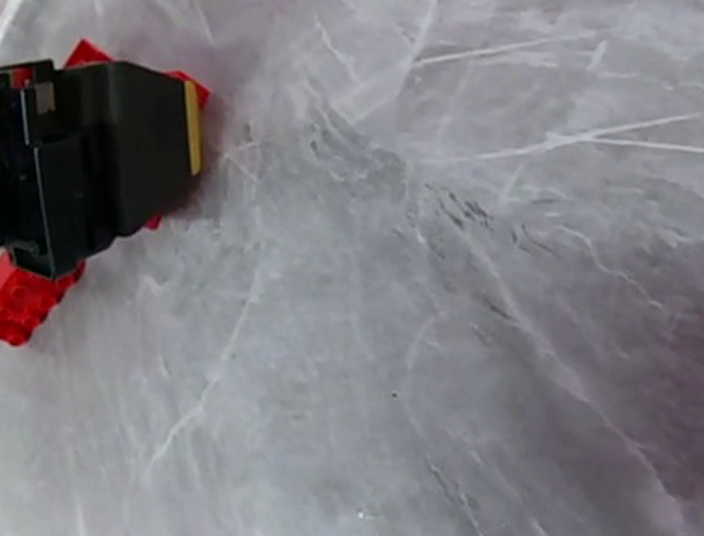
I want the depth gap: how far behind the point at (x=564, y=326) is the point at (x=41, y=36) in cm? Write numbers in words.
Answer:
Twenty-six centimetres
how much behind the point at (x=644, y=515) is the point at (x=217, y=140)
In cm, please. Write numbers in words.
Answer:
Thirteen centimetres
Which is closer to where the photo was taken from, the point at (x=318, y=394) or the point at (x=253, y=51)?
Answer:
The point at (x=318, y=394)
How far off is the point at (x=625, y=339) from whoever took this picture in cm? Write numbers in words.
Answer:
Sixteen centimetres
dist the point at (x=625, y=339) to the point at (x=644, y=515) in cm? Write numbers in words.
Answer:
Four centimetres
